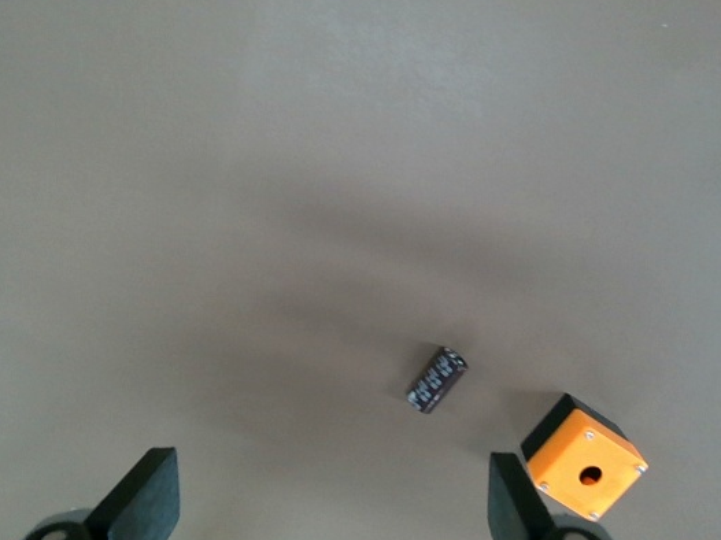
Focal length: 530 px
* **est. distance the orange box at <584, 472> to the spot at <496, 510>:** 0.395 m
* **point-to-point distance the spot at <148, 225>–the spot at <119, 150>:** 0.072 m
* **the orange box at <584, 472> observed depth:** 0.488 m
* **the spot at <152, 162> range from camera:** 0.488 m
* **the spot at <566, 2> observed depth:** 0.429 m
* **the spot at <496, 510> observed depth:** 0.152 m
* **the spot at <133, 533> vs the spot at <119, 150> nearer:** the spot at <133, 533>
